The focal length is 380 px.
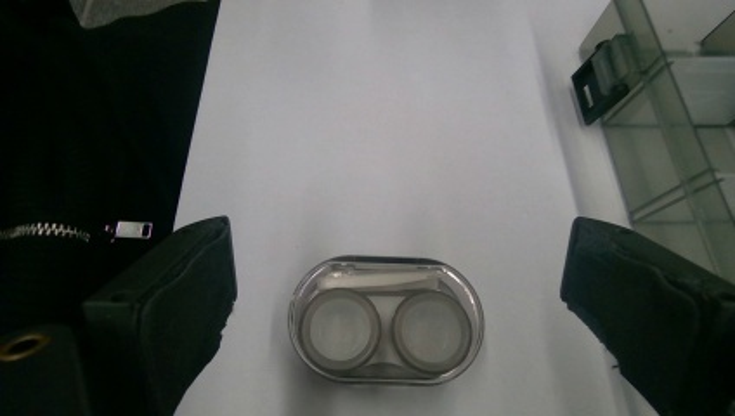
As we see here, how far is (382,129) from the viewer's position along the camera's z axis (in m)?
0.171

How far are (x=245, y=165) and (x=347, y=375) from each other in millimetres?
96

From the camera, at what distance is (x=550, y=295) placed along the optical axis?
0.145 m

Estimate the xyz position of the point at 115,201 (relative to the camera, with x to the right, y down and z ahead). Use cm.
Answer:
(-13.0, -0.3, 19.4)

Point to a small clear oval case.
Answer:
[387, 319]

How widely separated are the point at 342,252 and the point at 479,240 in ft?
0.182

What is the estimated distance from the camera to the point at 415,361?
12.0 cm

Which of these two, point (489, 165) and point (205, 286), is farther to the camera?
point (489, 165)

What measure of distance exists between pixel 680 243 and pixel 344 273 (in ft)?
0.389

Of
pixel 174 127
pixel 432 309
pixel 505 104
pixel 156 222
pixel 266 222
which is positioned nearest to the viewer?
pixel 432 309

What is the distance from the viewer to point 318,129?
0.170 meters

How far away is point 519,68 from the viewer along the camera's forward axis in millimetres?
188

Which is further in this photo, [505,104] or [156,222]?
[156,222]

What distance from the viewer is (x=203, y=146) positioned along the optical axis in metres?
0.165

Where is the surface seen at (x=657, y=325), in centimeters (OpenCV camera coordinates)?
(5.0, 2.0, 6.5)

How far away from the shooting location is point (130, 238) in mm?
189

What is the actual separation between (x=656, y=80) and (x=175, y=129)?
0.855ft

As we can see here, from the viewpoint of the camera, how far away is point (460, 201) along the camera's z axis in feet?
0.521
